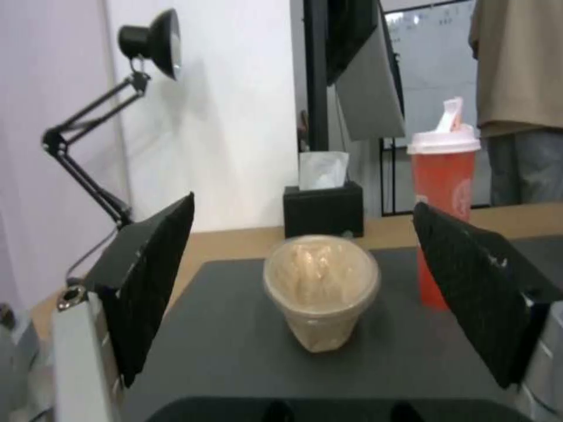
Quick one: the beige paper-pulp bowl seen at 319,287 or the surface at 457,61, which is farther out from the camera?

surface at 457,61

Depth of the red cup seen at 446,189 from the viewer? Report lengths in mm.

366

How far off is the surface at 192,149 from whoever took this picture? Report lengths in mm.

871

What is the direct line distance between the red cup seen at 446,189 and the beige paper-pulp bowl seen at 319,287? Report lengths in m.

0.201

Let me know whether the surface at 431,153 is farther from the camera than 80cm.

nope

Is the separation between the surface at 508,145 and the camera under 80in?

yep

